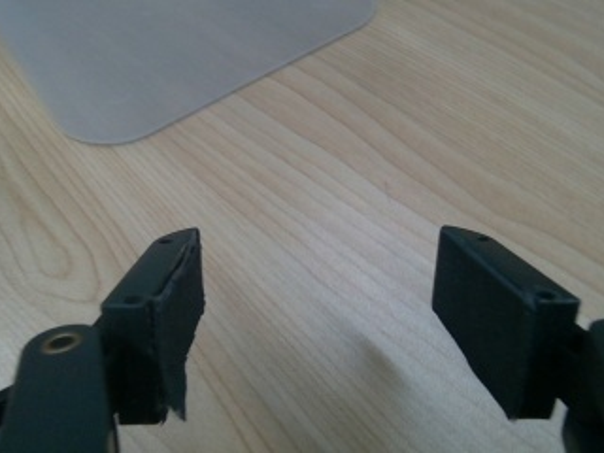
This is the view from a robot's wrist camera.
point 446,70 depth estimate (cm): 19.6
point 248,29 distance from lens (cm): 20.5
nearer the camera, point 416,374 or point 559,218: point 416,374
